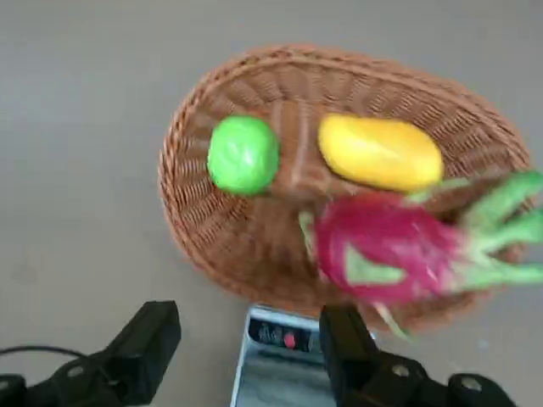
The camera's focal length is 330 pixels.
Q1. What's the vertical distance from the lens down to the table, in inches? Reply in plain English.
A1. It's 14.5 inches up.

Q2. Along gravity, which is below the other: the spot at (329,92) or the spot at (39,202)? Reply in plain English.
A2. The spot at (39,202) is lower.

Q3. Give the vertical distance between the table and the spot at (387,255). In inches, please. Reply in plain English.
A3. It's 4.8 inches up.

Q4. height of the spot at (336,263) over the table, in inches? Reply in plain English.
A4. Its height is 4.1 inches.

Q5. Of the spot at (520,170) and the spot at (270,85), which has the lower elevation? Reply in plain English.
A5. The spot at (270,85) is lower.

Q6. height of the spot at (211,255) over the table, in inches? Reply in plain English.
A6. Its height is 2.1 inches.

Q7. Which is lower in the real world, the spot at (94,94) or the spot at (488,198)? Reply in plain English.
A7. The spot at (94,94) is lower.

